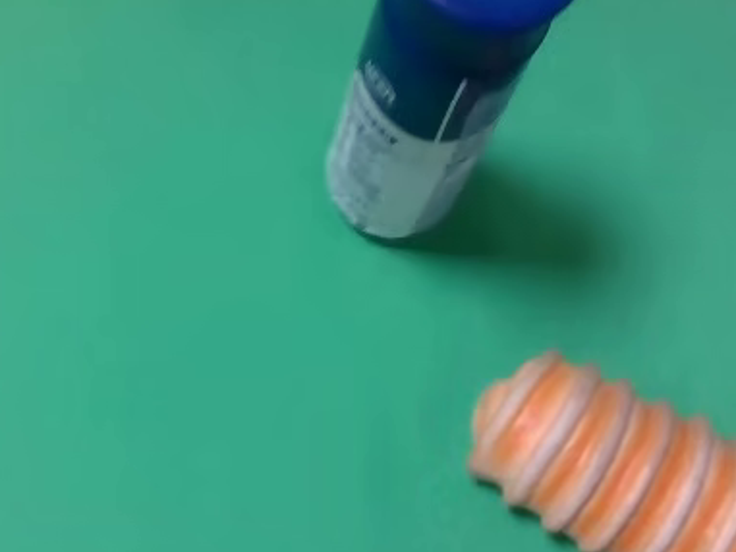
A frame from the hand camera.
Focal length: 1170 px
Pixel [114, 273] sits 436 mm from the camera.
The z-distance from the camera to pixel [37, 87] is 452 mm.
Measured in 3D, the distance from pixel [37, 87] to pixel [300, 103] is 101 mm.
